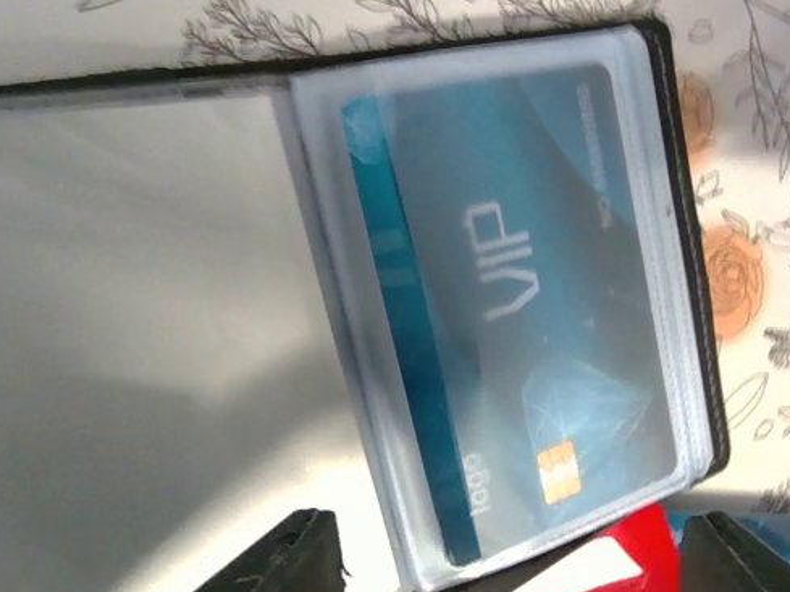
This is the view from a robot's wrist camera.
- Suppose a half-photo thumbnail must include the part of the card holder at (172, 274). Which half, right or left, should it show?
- Left.
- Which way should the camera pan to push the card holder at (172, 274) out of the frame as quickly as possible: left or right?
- Right.
